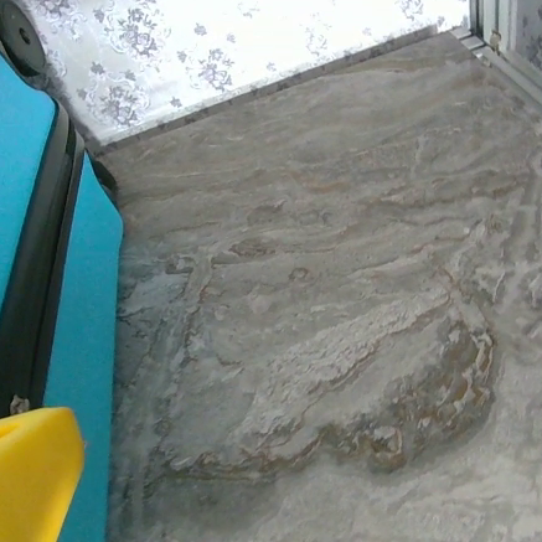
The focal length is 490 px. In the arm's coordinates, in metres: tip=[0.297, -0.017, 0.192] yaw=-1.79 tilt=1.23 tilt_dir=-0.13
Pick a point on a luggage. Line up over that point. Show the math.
Luggage: pixel (19, 226)
Going straight down, the gripper lands: below the picture
Gap right in the picture: about -0.180 m
Gap up in the picture: about 0.156 m
Picture right, in the arm's axes = (cos(yaw), sin(yaw)) = (cos(-1.79), sin(-1.79)) = (-0.217, -0.976)
Picture up, in the arm's axes = (-sin(yaw), cos(yaw)) = (0.976, -0.217)
Move = gap right * picture right + gap up * picture up = -0.180 * (-0.217, -0.976) + 0.156 * (0.976, -0.217) = (0.191, 0.142) m
New position = tip + move = (0.297, -0.017) + (0.191, 0.142) = (0.488, 0.125) m
Distance to move = sqrt(0.191^2 + 0.142^2) = 0.238 m
Lined up to begin with (within 0.02 m)? 0.238 >= 0.02, so no
